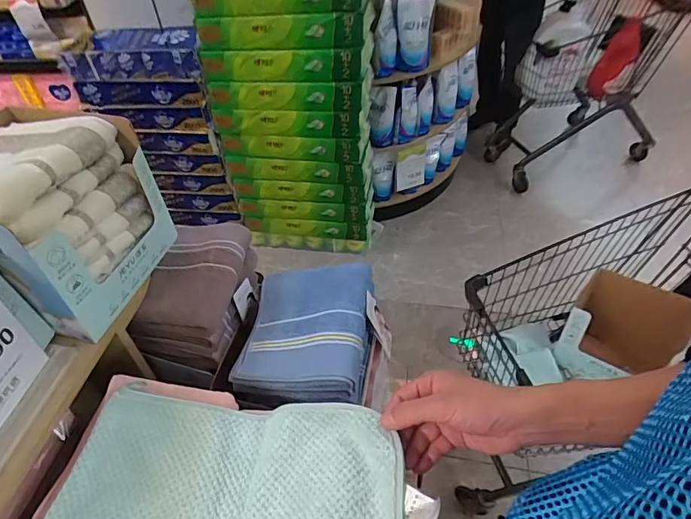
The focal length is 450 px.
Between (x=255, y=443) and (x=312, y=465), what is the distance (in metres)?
0.075

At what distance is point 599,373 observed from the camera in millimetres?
1130

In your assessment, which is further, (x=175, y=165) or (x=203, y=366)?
(x=175, y=165)

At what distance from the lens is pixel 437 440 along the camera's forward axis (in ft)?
1.563

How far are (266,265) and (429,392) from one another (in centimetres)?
178.3

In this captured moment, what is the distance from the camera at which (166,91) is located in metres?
1.596

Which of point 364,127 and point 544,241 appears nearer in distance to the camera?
point 364,127

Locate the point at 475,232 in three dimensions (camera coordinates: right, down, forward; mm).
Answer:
(664, -141, 2400)

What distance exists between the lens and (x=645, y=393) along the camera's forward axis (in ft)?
1.377

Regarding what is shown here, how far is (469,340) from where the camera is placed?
117.2cm

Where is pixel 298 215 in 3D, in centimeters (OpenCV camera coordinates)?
(-21.6, -19.8, 202.8)

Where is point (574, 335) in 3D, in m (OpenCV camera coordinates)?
(0.531, 0.179, 1.111)

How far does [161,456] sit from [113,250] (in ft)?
0.799

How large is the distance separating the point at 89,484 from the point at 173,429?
9.5 centimetres

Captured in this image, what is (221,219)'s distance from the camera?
2112mm

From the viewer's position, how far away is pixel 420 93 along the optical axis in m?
1.954

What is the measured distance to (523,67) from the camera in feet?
7.682

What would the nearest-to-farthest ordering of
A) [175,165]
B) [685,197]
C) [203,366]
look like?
1. [203,366]
2. [685,197]
3. [175,165]

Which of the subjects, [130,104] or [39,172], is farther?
[130,104]

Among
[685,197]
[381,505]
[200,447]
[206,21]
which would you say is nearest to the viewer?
[381,505]

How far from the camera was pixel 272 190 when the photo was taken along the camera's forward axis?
1.918 meters

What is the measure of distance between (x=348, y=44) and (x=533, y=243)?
4.875ft

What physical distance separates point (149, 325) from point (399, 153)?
1.687m
